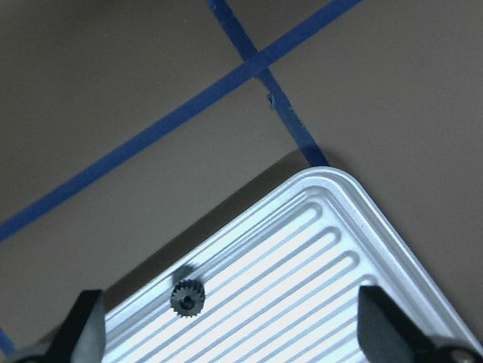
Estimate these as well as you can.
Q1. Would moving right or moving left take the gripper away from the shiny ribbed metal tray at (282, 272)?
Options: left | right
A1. left

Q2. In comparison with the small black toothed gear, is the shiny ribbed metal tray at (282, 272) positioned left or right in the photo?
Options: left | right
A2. right

